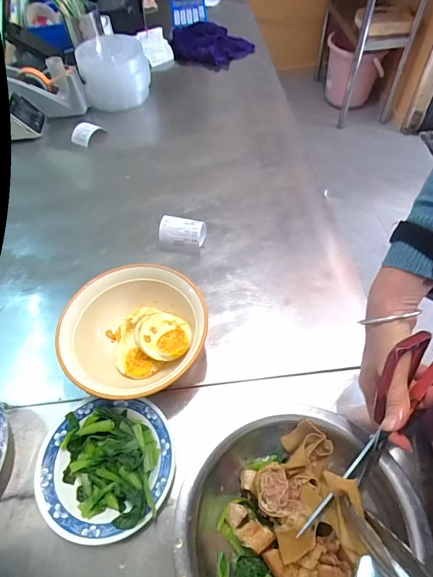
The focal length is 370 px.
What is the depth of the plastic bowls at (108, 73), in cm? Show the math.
Opposite edges: (113, 34), (113, 112)
True span ≈ 21.0 cm
Apparent span = 112 - 34 = 78 px
Depth = focal length × true span / apparent span = 370 × 21.0 / 78 = 99.6 cm
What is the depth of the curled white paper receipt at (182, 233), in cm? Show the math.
Opposite edges: (158, 228), (205, 236)
True span ≈ 8.9 cm
Apparent span = √((205 - 158)² + (236 - 228)²) = 48 px
Depth = focal length × true span / apparent span = 370 × 8.9 / 48 = 68.6 cm
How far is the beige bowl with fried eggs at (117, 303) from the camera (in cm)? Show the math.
Opposite edges: (56, 331), (207, 331)
True span ≈ 23.1 cm
Apparent span = 207 - 56 = 151 px
Depth = focal length × true span / apparent span = 370 × 23.1 / 151 = 56.6 cm
